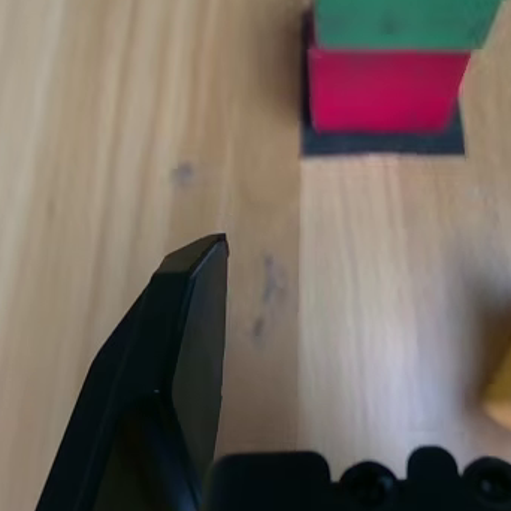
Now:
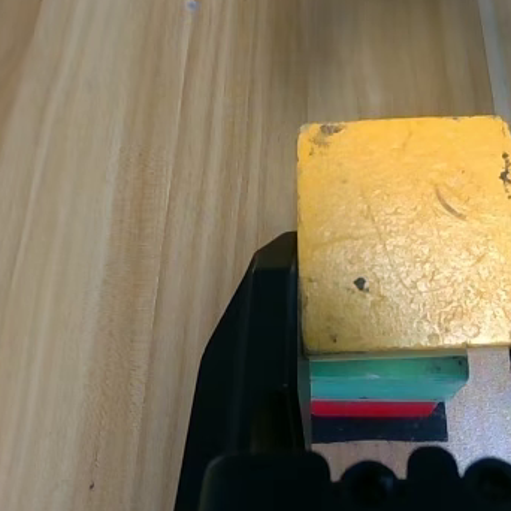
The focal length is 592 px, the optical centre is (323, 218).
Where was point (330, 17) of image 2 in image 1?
out of view
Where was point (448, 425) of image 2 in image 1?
[467, 140]
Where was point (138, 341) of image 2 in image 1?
[108, 58]
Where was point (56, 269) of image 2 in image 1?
out of view
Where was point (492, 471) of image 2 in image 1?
on the gripper
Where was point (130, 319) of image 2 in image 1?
[99, 37]
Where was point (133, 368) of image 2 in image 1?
[103, 85]
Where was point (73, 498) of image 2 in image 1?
[32, 214]
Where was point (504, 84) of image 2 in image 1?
out of view
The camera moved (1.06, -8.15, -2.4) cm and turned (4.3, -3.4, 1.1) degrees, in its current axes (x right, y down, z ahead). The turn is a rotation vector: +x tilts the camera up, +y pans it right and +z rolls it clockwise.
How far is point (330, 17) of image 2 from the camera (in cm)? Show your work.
In image 1: out of view, so can't triangulate
Depth by eye ~ 27.8 cm
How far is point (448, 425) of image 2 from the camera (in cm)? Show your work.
In image 1: (467, 140)
Lens distortion: small
With the camera's turn undone = (467, 140) rotated by (-4.3, 3.4, -1.1) degrees = (502, 181)
Disparity in y = 181 - 425 = -244 px
Pixels from centre = 181 - 218 = -37 px
Depth = (focal length * move down - pixels from centre * move ahead) / disparity = (592 * (-8.15) - (-37) * (-2.4)) / (-244) = (-4824.8 - 88.8) / (-244) = -4913.6 / (-244) = 20.1 cm
